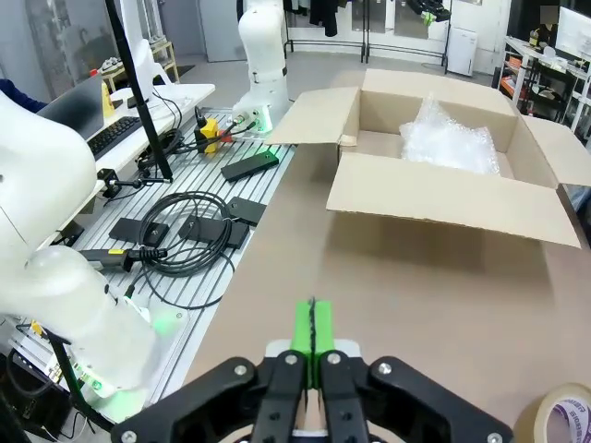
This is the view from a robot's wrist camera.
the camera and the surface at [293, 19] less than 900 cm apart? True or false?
True.
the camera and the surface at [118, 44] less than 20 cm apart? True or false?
False.
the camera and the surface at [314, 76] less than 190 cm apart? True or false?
False.
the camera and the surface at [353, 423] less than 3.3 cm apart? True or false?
False.
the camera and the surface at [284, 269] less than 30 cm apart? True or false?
False.
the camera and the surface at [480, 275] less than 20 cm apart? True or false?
False.
